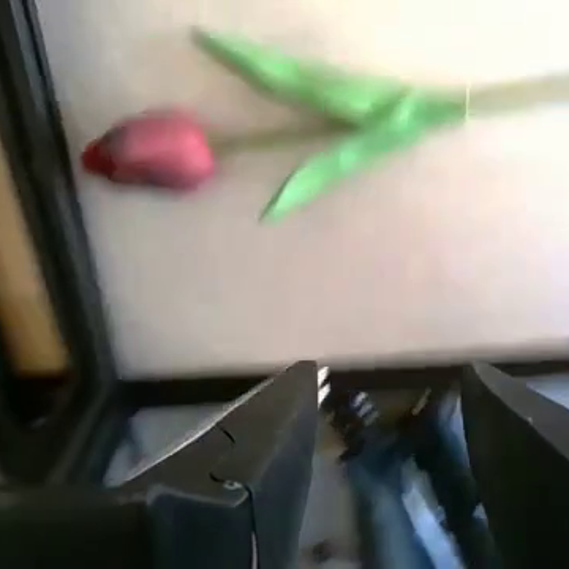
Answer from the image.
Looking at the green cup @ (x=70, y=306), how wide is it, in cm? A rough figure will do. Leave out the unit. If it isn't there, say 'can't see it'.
can't see it
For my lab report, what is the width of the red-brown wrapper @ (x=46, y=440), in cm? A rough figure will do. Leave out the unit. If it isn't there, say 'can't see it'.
can't see it
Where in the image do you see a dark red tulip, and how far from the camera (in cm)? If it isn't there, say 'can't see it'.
(x=155, y=150), 20 cm
